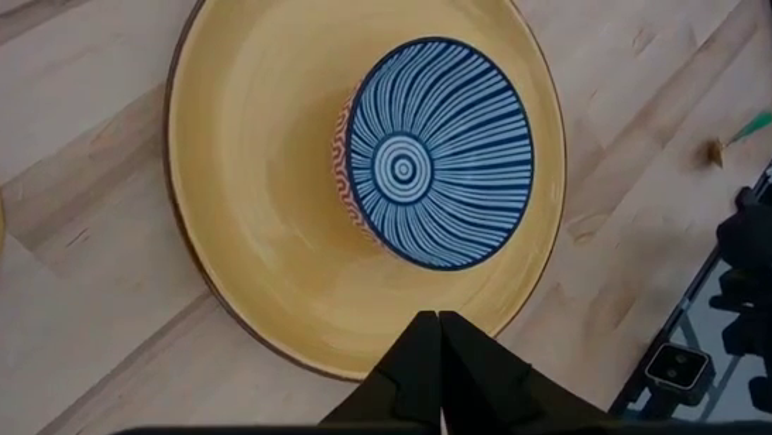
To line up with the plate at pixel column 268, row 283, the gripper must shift left.
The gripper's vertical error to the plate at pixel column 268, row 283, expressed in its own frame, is 43 mm down.
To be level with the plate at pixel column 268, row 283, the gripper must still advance 134 mm.
